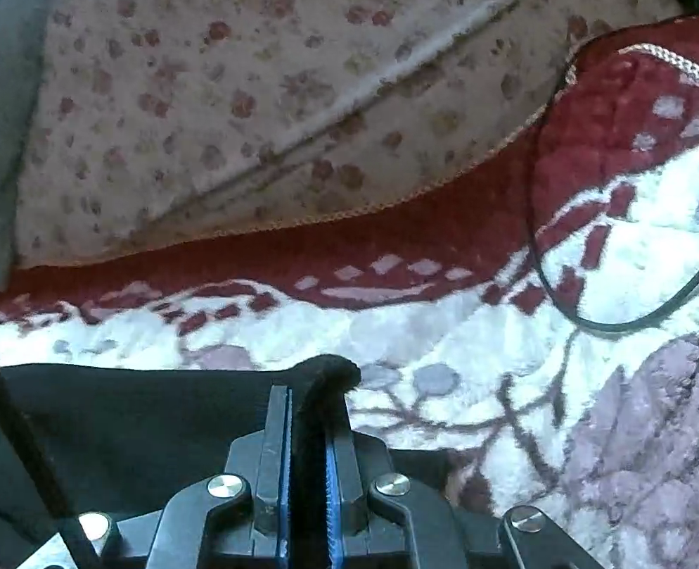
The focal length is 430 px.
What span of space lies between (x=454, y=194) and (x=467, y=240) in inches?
2.02

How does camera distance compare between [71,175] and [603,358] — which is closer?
[603,358]

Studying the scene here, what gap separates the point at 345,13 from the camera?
1.174 feet

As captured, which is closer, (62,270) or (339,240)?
(339,240)

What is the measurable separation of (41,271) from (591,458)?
0.71 metres

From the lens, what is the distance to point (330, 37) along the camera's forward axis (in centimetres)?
36.2

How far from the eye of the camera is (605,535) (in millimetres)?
126

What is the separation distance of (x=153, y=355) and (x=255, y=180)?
197mm

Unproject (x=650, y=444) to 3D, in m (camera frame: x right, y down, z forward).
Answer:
(0.118, 0.059, 0.129)

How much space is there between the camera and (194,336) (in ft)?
1.01

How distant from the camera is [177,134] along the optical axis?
1.395ft

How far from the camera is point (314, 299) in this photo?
31.2cm

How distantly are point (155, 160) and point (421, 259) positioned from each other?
31.9 centimetres

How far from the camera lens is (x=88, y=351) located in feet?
1.06

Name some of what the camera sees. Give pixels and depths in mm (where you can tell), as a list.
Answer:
- grey knit garment [5, 86]: 468 mm
- black cable [624, 328]
- pants [125, 424]

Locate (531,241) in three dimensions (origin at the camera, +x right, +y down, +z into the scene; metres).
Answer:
(0.122, -0.028, 0.271)

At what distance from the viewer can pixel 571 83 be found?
10.68 inches

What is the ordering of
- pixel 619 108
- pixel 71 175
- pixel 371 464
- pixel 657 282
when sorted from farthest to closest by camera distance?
pixel 71 175 > pixel 619 108 > pixel 657 282 > pixel 371 464
